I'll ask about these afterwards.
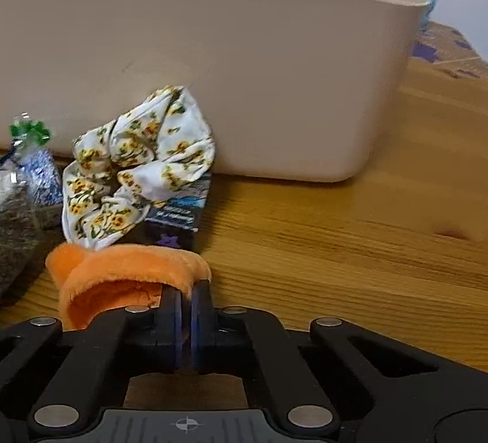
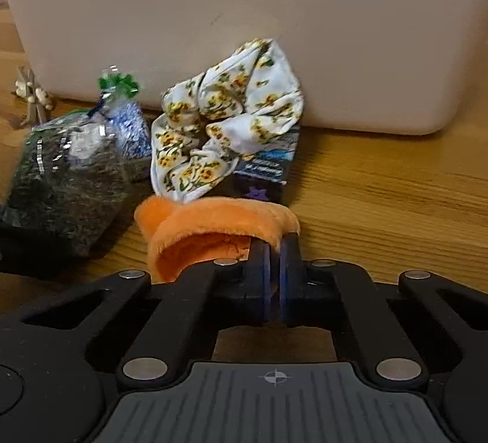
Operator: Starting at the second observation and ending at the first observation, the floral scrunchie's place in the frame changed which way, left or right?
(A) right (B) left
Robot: (B) left
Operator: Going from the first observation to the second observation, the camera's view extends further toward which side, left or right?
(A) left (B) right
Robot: (A) left
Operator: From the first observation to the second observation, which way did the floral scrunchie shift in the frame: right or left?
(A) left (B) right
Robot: (B) right
